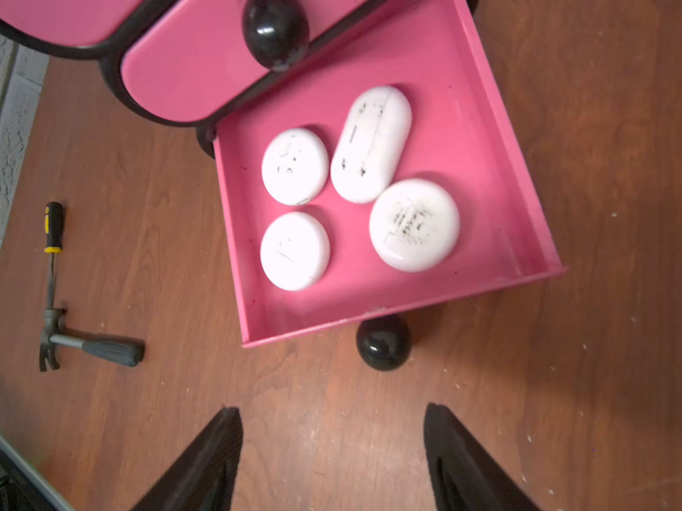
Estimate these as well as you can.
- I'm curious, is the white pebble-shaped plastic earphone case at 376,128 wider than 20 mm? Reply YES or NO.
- YES
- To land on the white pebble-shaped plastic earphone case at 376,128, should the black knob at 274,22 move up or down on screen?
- Down
